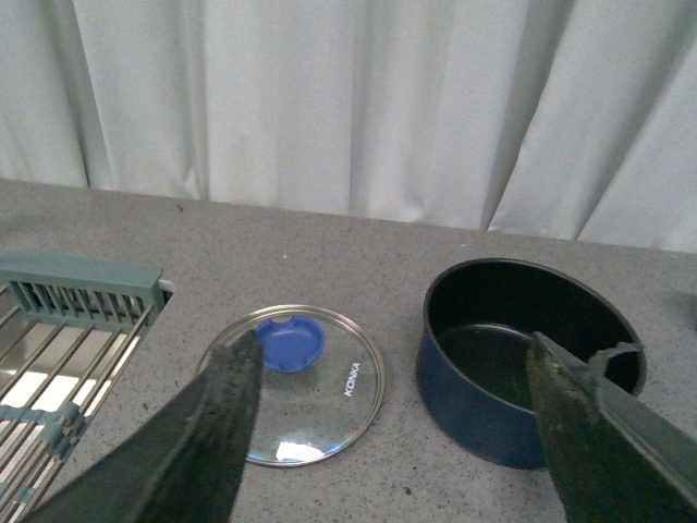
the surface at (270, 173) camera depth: 60.0 cm
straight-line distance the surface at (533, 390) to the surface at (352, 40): 48.1 cm
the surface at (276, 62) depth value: 50.5 cm
